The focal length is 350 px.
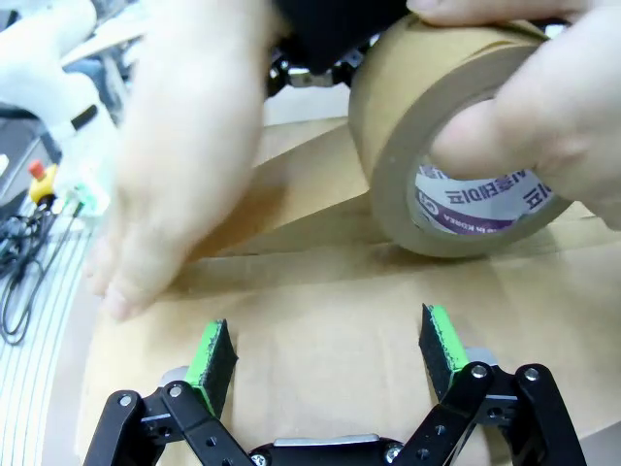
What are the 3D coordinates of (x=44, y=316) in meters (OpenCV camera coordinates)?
(-0.451, 0.127, 0.464)

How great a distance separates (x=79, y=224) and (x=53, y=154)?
189.3cm

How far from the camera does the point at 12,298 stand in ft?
1.609

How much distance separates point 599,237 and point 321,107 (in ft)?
1.234

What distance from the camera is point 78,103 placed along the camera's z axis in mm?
444

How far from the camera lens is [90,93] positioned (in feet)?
1.513

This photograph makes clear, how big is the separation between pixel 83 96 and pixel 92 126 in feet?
0.185

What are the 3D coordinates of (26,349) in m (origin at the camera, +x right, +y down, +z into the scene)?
(-0.475, 0.180, 0.429)

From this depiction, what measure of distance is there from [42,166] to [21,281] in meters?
0.263

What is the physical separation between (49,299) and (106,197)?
8.26 inches

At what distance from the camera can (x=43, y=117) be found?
0.426m

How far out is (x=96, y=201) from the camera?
1.794ft

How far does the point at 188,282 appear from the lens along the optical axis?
0.307 meters

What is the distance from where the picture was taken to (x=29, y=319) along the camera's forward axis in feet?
1.514

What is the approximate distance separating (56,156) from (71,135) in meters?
1.926

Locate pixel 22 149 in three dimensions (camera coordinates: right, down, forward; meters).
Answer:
(-1.990, -0.633, 1.781)

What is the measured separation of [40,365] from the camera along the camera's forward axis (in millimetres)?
409

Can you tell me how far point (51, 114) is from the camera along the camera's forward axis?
0.424 meters
